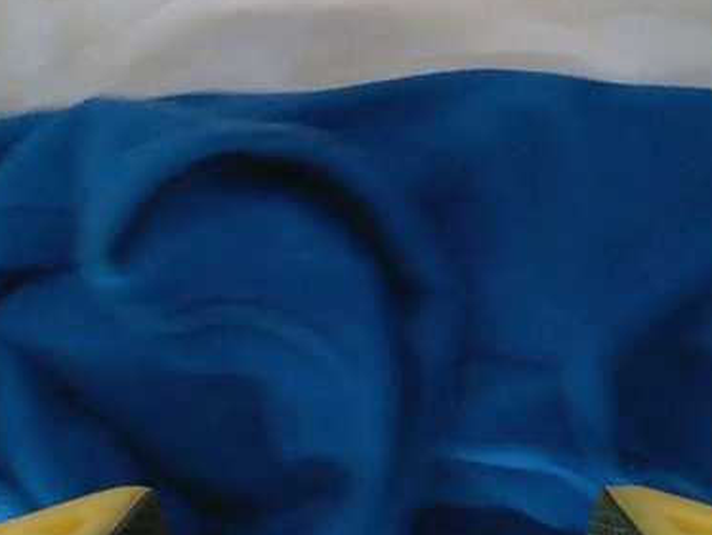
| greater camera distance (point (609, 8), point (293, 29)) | Point (293, 29) |
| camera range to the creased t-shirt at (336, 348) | 18 centimetres |
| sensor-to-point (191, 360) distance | 19 centimetres |
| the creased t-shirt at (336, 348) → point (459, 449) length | 4 centimetres |
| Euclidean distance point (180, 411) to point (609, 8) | 15 centimetres |
